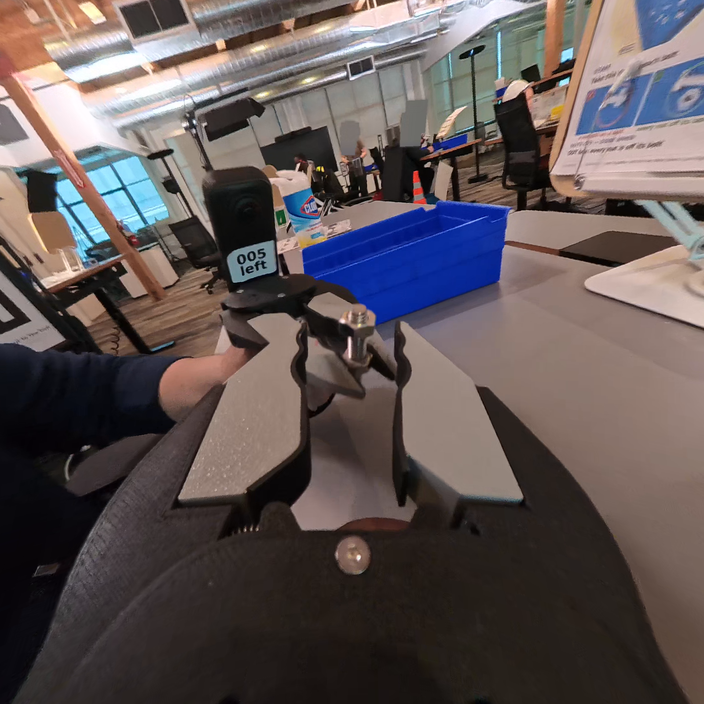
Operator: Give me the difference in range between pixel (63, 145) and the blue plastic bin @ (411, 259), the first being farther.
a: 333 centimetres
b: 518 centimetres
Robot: a
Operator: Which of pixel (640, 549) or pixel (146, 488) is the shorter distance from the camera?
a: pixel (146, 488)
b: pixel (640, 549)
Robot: a
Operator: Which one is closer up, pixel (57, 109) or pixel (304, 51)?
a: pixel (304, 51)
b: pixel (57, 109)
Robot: b
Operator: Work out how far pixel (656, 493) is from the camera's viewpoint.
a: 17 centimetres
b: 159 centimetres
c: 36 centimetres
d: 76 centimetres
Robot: a
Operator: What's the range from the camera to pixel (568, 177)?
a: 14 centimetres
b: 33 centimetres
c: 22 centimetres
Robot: b
